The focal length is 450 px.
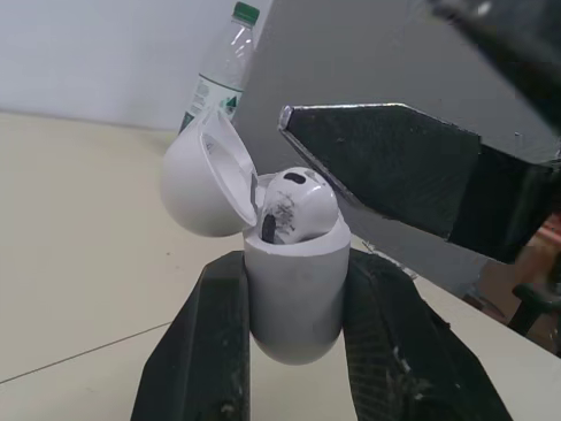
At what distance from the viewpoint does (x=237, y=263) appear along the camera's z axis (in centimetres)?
8.4

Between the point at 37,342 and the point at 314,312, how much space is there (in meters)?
0.214

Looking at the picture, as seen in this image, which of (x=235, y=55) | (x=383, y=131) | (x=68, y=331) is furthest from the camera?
(x=235, y=55)

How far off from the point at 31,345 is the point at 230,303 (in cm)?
21.2

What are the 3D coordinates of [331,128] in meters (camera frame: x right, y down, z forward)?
(0.011, -0.017, 0.095)

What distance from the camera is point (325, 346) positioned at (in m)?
0.088

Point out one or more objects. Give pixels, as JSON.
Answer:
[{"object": "table", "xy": [6, 251]}]

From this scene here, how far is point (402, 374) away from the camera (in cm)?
6.1

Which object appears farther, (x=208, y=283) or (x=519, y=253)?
(x=519, y=253)

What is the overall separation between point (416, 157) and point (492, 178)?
0.066ft

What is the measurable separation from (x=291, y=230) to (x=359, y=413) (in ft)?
0.108

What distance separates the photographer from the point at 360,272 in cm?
8.1

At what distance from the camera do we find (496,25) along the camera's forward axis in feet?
0.211

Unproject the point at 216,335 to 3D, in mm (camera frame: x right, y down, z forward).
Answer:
(-9, 18, 65)

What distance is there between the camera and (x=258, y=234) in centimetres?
8.1

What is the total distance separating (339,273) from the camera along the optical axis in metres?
0.081

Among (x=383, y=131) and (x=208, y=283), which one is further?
(x=383, y=131)

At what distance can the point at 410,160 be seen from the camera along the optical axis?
10.1cm
